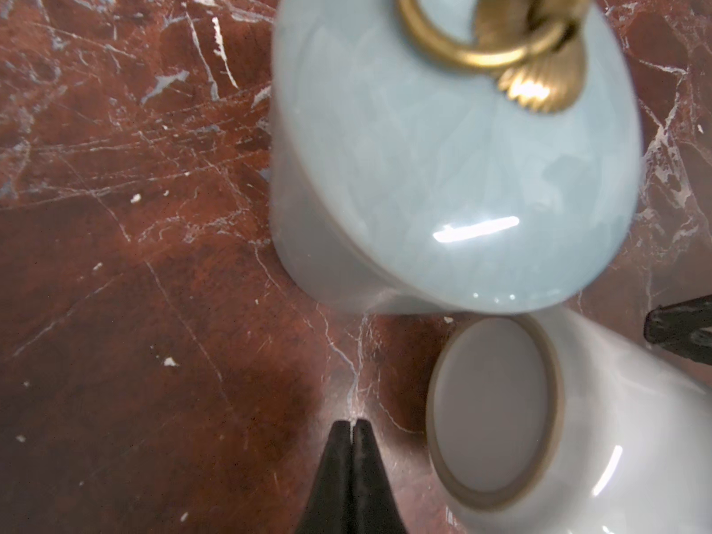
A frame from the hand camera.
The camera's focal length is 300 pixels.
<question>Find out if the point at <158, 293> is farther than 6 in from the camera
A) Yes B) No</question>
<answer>B)</answer>
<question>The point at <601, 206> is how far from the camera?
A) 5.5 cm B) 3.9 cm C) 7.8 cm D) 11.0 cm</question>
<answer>A)</answer>
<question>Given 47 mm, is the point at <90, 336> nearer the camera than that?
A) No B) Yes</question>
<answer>A)</answer>
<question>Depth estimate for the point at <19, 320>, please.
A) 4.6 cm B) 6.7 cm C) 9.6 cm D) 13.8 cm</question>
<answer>C)</answer>
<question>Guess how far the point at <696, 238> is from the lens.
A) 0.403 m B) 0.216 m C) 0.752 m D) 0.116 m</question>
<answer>B)</answer>
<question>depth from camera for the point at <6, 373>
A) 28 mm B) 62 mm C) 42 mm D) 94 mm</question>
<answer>D)</answer>
